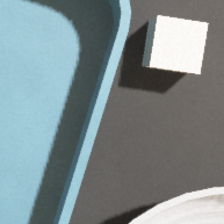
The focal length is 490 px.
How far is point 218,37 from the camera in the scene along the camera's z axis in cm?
24.6

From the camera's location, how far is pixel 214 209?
9.43 inches

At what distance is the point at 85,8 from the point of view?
9.29 inches

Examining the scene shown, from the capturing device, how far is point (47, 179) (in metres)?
0.242

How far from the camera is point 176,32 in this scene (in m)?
0.221

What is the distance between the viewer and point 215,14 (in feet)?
0.804

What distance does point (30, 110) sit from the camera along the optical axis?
0.781ft

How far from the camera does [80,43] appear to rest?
0.237 meters
